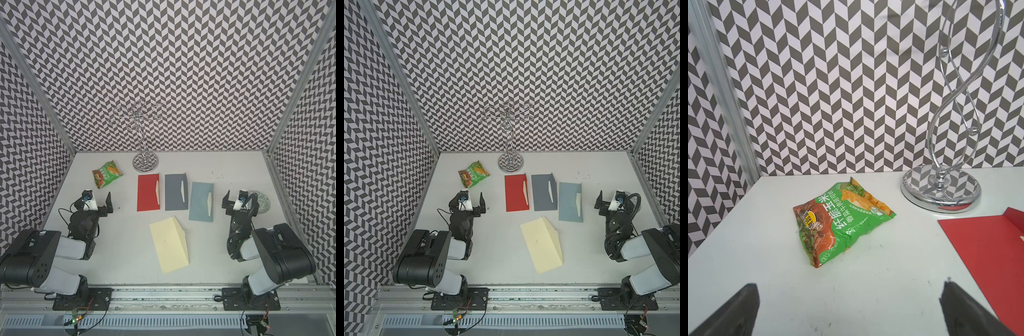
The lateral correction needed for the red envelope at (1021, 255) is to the right.
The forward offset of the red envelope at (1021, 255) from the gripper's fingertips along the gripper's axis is 12.4 cm.
